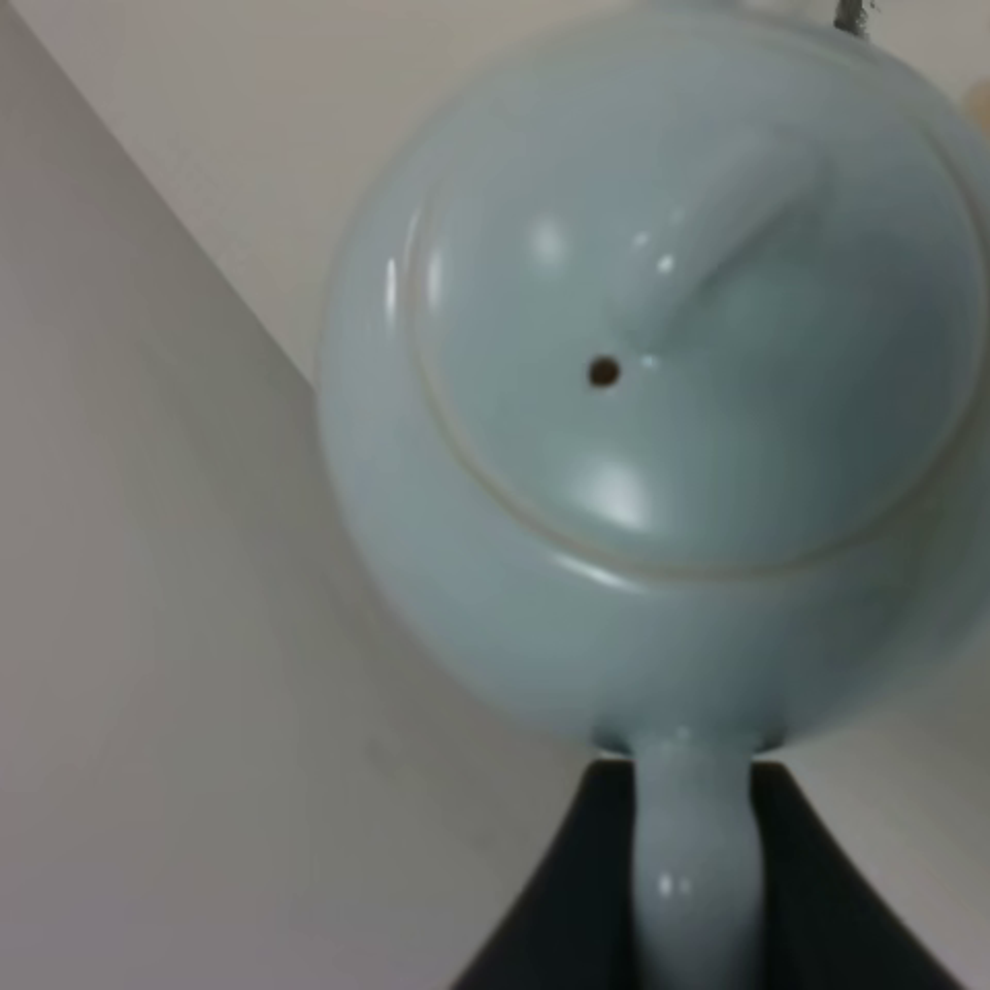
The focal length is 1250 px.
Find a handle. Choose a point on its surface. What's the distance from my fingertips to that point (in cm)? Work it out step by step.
Where the fingertips would meet: at (698, 808), depth ≈ 12.4 cm
Handle: at (722, 846), depth ≈ 9.7 cm
Forward = object depth - fingertip depth = 9.7 - 12.4 = -2.7 cm
Right of the fingertips ≈ 0.1 cm
Down from the fingertips ≈ -0.4 cm
Distance = sqrt(forward^2 + right^2 + down^2) = sqrt((-2.7)^2 + 0.1^2 + (-0.4)^2) = 2.7 cm
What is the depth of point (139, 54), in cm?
37.2
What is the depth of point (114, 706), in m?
0.348
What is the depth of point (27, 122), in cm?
39.7
